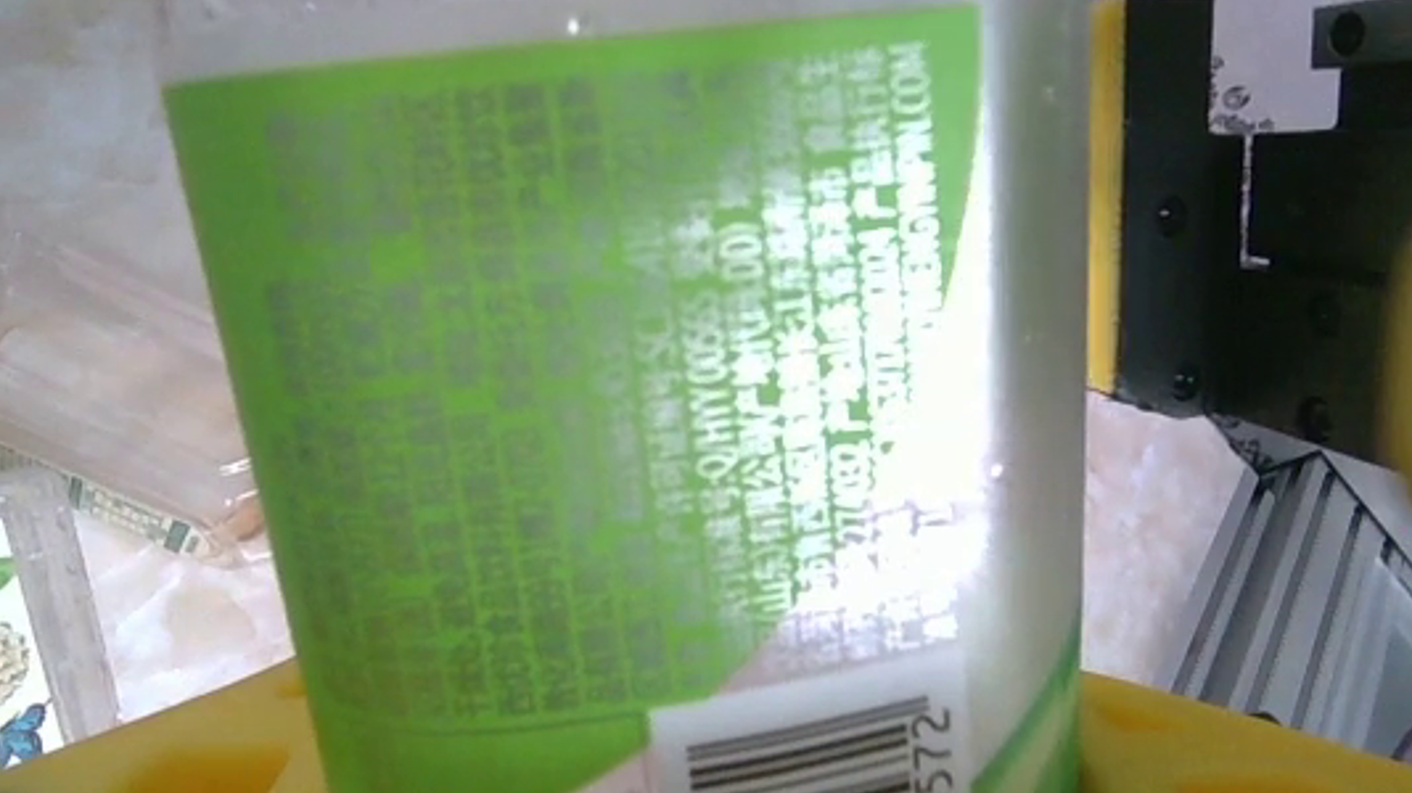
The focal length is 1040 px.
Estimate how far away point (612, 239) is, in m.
0.049
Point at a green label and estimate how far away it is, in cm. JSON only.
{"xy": [577, 313], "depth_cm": 4.9}
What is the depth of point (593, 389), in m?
0.050
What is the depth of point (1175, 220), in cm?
15.8
